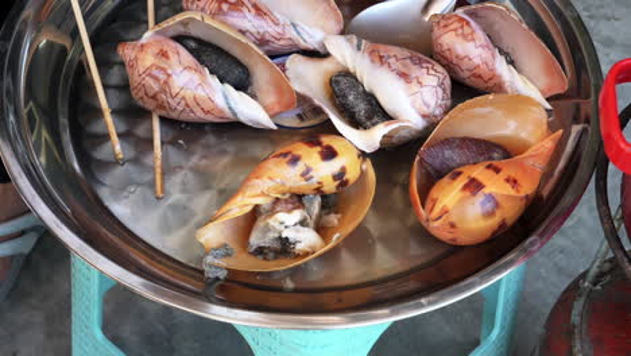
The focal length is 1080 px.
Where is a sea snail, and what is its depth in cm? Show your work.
Location: (205, 73)
Edges: (117, 49), (295, 100)
Size in the image = √((295 - 117)² + (100 - 49)²) = 185 px
Physical size ≈ 13.4 cm
Depth = focal length · physical size / size in the image = 1080 · 13.4 / 185 = 78.2 cm
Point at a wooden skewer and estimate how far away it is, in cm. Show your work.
Location: (157, 155)
Edges: (154, 112), (159, 197)
Size in the image = √((159 - 154)² + (197 - 112)²) = 85 px
Physical size ≈ 6.2 cm
Depth = focal length · physical size / size in the image = 1080 · 6.2 / 85 = 78.8 cm
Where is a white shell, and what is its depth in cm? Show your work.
Location: (380, 78)
Edges: (286, 64), (448, 107)
Size in the image = √((448 - 286)² + (107 - 64)²) = 168 px
Physical size ≈ 12.0 cm
Depth = focal length · physical size / size in the image = 1080 · 12.0 / 168 = 77.1 cm
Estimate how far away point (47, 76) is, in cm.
81.6
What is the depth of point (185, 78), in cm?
77.0
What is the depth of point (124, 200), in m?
0.77
